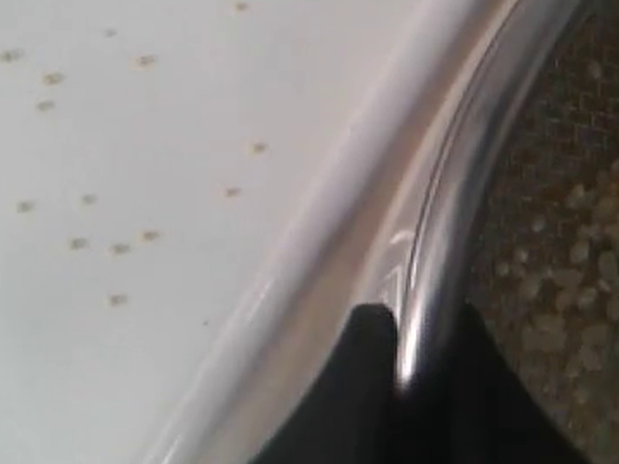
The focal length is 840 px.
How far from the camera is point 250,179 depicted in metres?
0.14

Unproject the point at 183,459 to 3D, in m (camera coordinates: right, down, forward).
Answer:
(-0.020, 0.037, 0.148)

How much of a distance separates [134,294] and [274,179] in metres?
0.03

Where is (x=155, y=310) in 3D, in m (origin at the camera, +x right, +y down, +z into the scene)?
(-0.025, 0.013, 0.146)

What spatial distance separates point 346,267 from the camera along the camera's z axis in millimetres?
142

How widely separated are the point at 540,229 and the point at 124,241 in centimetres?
6.9

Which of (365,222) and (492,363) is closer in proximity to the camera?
(492,363)

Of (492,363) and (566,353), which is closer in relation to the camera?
(492,363)

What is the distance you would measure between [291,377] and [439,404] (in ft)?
0.18

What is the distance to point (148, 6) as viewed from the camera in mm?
136

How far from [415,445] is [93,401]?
2.73 inches

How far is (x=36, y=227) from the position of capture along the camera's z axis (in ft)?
0.47

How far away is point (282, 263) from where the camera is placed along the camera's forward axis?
5.61 inches

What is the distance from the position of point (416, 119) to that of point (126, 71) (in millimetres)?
47

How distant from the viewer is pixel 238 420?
0.15 meters

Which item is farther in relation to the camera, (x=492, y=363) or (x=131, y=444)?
(x=131, y=444)

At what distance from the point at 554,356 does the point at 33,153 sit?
0.299 ft

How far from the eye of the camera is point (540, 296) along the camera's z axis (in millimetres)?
141

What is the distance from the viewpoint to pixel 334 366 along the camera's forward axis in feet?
0.33

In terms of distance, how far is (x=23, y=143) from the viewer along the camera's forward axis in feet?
0.46

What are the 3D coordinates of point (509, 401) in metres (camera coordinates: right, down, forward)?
(0.021, 0.018, 0.090)
